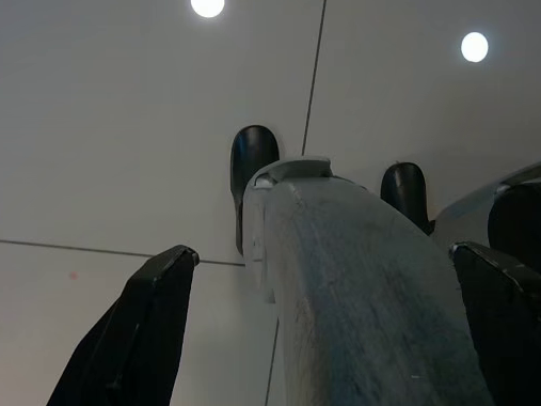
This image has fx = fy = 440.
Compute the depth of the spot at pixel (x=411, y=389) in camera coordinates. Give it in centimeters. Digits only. 10.3
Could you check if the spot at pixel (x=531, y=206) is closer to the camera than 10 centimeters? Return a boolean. false
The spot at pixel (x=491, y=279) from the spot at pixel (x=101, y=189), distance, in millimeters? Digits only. 567
